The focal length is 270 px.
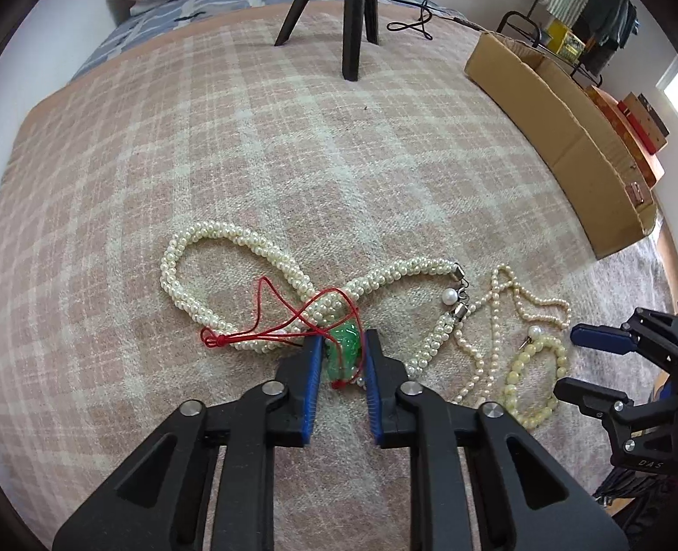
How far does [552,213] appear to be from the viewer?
0.166 metres

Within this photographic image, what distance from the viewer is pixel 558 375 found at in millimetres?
125

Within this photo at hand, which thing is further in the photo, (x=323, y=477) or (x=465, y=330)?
(x=465, y=330)

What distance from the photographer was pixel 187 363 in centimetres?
10.8

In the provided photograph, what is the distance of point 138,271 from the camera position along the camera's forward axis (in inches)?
4.57

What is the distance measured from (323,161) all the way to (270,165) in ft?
0.104

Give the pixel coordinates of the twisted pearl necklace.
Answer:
[234, 237]

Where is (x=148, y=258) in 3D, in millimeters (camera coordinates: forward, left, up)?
(119, 103, 8)

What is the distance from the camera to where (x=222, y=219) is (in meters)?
0.131

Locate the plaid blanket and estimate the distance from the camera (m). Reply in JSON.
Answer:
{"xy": [172, 138], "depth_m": 0.146}

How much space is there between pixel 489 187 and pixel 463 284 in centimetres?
8.2

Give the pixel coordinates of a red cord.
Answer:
(268, 308)

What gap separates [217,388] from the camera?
0.107 m

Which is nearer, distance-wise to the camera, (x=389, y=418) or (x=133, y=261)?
(x=389, y=418)

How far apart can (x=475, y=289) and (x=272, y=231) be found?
0.114 m

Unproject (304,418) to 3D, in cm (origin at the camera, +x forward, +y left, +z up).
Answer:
(7.1, 1.0, -4.2)

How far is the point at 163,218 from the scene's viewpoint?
127mm

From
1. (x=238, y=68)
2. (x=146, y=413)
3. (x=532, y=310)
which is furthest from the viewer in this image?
(x=238, y=68)

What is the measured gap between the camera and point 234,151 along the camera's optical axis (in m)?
0.146

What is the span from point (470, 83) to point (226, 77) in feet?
0.824
